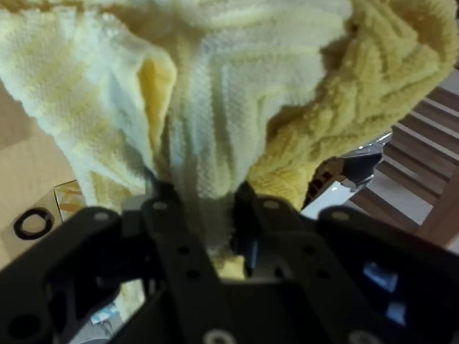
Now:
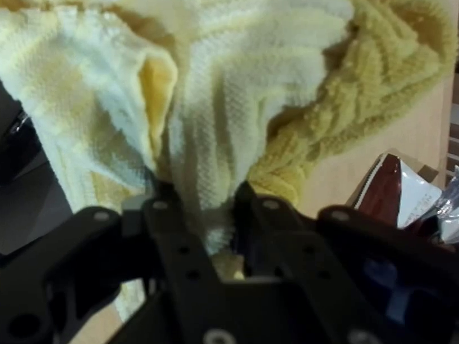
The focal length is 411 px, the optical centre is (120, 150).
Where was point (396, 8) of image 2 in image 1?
moved
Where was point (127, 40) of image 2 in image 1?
moved
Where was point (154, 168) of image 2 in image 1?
moved
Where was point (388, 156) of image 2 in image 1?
hidden
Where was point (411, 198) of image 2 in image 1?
hidden
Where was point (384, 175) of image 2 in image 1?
hidden
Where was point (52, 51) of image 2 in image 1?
moved
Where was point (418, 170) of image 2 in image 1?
hidden
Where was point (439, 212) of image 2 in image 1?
hidden
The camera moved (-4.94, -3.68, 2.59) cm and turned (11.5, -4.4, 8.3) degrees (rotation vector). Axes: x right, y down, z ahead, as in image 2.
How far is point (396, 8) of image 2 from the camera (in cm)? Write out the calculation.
Match in image 1: it moved, so can't triangulate
Depth by eye: about 13.3 cm
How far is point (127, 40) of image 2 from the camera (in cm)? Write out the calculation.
Match in image 1: it moved, so can't triangulate
Depth by eye: about 12.6 cm
